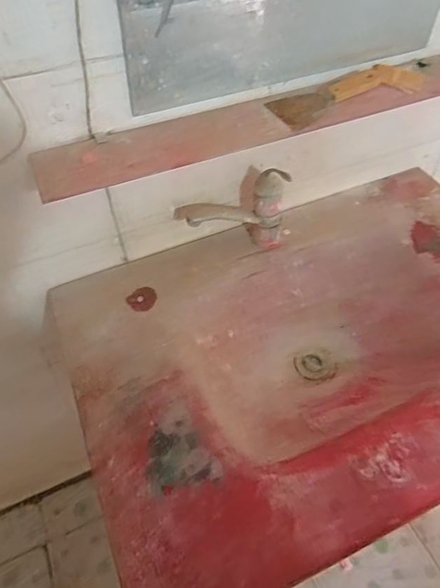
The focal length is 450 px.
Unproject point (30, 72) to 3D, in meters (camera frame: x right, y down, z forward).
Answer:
(-0.222, -0.259, 0.474)

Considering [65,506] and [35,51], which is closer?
[35,51]

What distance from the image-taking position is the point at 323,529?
593mm

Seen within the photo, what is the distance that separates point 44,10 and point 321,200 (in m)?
0.612

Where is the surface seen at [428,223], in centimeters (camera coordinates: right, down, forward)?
(39.1, -14.0, 87.1)

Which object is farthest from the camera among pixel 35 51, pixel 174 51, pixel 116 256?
pixel 116 256

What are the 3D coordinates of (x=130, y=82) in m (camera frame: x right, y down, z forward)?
(-0.115, -0.273, 0.533)

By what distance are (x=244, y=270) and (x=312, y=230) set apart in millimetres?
164

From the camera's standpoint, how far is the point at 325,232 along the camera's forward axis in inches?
34.14

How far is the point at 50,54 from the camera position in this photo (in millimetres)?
468

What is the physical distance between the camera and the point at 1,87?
46.8 centimetres

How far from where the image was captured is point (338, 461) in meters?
0.636

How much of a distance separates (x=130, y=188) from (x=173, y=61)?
0.204 m

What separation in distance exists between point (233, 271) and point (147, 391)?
26.2 centimetres

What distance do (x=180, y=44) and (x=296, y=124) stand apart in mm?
196

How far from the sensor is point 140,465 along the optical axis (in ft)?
1.969

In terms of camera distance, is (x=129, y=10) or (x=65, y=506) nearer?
(x=129, y=10)

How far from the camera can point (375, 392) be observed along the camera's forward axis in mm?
778

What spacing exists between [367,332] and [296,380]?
157 millimetres

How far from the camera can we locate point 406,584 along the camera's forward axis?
1264mm

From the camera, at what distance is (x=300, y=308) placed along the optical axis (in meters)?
0.881

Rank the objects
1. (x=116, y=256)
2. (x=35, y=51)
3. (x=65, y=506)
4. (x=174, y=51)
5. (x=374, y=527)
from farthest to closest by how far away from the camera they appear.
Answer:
1. (x=65, y=506)
2. (x=116, y=256)
3. (x=374, y=527)
4. (x=174, y=51)
5. (x=35, y=51)

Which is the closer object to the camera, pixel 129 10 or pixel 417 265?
pixel 129 10
